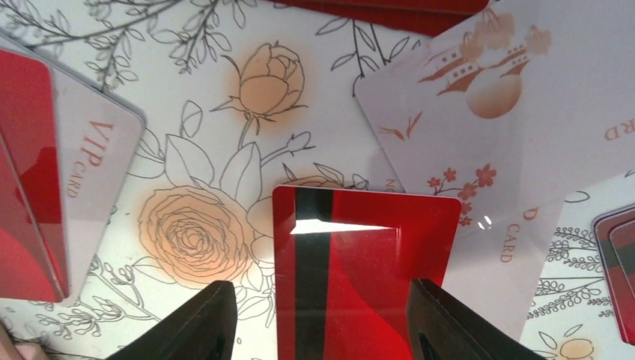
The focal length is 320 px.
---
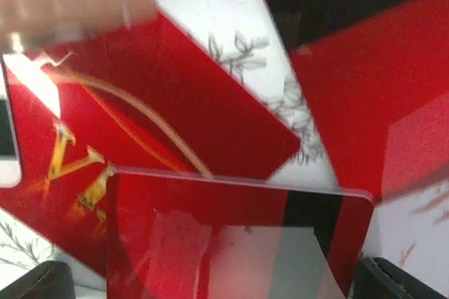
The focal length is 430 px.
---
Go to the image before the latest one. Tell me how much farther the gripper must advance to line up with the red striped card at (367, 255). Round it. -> roughly 0.01 meters
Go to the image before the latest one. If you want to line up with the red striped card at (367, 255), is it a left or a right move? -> right
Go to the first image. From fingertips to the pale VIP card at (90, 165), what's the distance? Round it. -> roughly 0.08 meters
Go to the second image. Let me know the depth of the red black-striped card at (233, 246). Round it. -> roughly 0.09 meters
